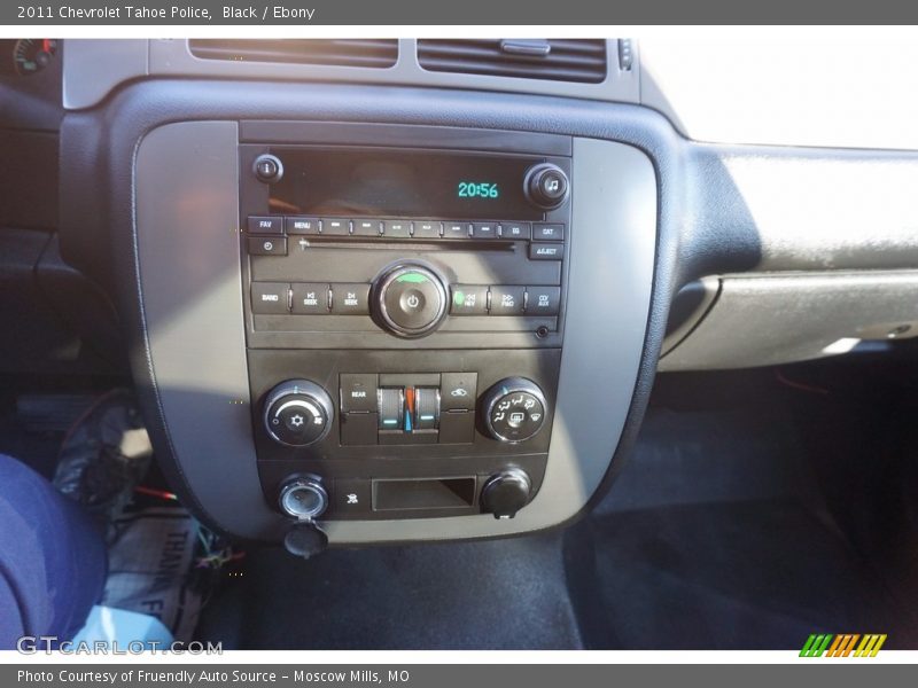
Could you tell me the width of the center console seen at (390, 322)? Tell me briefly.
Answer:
Approximately 0.371 meters.
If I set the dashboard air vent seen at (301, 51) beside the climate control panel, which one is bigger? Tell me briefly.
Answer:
The climate control panel is bigger.
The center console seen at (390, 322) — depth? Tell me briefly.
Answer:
About 0.599 meters.
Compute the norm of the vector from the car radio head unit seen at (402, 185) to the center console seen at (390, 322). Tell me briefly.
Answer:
Roughly 0.098 meters.
